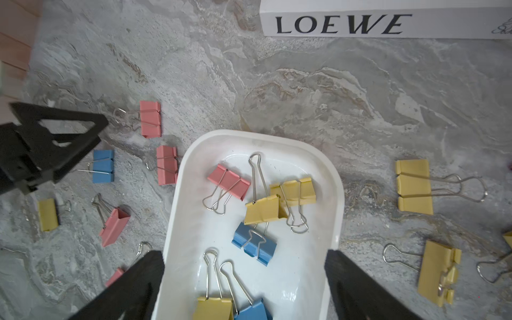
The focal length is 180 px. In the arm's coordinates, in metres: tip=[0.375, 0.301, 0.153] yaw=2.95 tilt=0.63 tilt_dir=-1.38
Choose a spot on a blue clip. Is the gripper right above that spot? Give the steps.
Blue clip: pixel (104, 156)
Going straight down, the gripper lands at: (271, 219)
Offset right in the picture ~ -0.273 m
Offset up in the picture ~ 0.073 m
Picture right, in the arm's axes = (cos(yaw), sin(yaw)) = (cos(2.95), sin(2.95)) = (-0.982, 0.190)
Picture up, in the arm's axes = (-sin(yaw), cos(yaw)) = (-0.190, -0.982)
Move = offset right * picture right + offset up * picture up = -0.273 * (-0.982, 0.190) + 0.073 * (-0.190, -0.982) = (0.254, -0.124) m
Target = tip + move = (0.375, 0.301) + (0.254, -0.124) = (0.629, 0.177) m
Length of the move = sqrt(0.254**2 + (-0.124)**2) = 0.283 m
Lined up (within 0.02 m)? 0.283 >= 0.02, so no
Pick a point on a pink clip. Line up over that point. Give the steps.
Pink clip: pixel (150, 108)
Going straight down, the gripper lands at: (271, 219)
Offset right in the picture ~ -0.184 m
Offset up in the picture ~ 0.139 m
Picture right, in the arm's axes = (cos(yaw), sin(yaw)) = (cos(2.95), sin(2.95)) = (-0.982, 0.190)
Picture up, in the arm's axes = (-sin(yaw), cos(yaw)) = (-0.190, -0.982)
Move = offset right * picture right + offset up * picture up = -0.184 * (-0.982, 0.190) + 0.139 * (-0.190, -0.982) = (0.154, -0.171) m
Target = tip + move = (0.375, 0.301) + (0.154, -0.171) = (0.529, 0.130) m
Length of the move = sqrt(0.154**2 + (-0.171)**2) = 0.230 m
Lined up to begin with (within 0.02 m)? 0.230 >= 0.02, so no
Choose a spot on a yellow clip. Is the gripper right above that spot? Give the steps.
Yellow clip: pixel (48, 220)
Going straight down, the gripper lands at: (271, 219)
Offset right in the picture ~ -0.387 m
Offset up in the picture ~ -0.030 m
Picture right, in the arm's axes = (cos(yaw), sin(yaw)) = (cos(2.95), sin(2.95)) = (-0.982, 0.190)
Picture up, in the arm's axes = (-sin(yaw), cos(yaw)) = (-0.190, -0.982)
Move = offset right * picture right + offset up * picture up = -0.387 * (-0.982, 0.190) + (-0.030) * (-0.190, -0.982) = (0.386, -0.044) m
Target = tip + move = (0.375, 0.301) + (0.386, -0.044) = (0.761, 0.257) m
Length of the move = sqrt(0.386**2 + (-0.044)**2) = 0.388 m
Lined up (within 0.02 m)? 0.388 >= 0.02, so no
